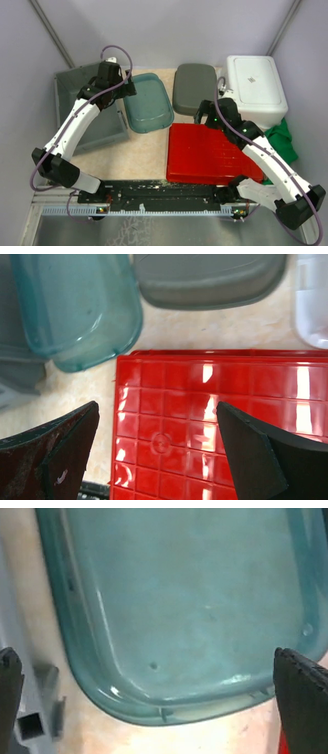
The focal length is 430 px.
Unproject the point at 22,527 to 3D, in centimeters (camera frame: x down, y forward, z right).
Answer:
(-9.3, 37.4, -12.6)

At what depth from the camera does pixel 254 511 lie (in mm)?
419

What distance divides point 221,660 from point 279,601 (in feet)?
0.271

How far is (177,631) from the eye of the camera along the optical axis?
409mm

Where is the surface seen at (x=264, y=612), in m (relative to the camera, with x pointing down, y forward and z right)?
(-0.019, 0.427, 0.098)

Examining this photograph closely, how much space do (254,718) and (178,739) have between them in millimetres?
78

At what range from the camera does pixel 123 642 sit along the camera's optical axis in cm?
39.9

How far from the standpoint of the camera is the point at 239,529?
0.417 meters

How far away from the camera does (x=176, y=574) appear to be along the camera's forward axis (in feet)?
1.333

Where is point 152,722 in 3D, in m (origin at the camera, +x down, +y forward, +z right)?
(0.085, 0.409, -0.011)

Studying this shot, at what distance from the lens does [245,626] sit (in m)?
0.423

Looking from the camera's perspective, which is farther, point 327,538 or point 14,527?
point 327,538

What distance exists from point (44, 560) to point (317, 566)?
0.267m

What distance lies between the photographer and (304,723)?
0.123m

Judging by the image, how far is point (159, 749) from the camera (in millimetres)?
411

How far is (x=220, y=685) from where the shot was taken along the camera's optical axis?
421mm

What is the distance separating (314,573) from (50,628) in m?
0.264

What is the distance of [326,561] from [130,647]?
0.698 feet

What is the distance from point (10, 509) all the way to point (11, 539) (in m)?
0.027
